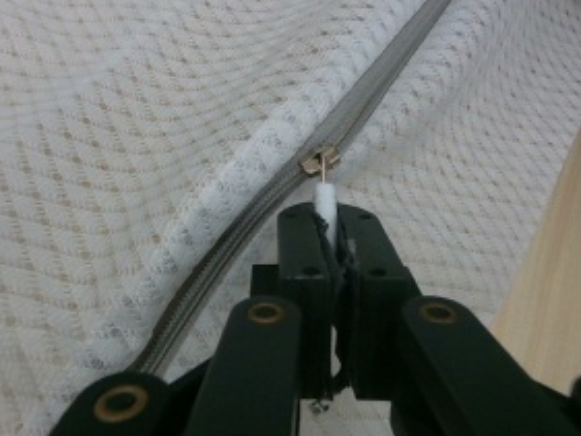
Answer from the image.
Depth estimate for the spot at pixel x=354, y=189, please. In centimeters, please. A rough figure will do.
16 centimeters.
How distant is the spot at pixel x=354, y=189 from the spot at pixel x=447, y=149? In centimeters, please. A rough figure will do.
5 centimeters.
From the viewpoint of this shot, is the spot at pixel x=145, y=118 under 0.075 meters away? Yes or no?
No.
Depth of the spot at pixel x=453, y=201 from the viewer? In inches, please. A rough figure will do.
7 inches.
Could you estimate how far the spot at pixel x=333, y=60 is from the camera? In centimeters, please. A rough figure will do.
14 centimeters.
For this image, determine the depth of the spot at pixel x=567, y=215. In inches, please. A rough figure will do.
7 inches.
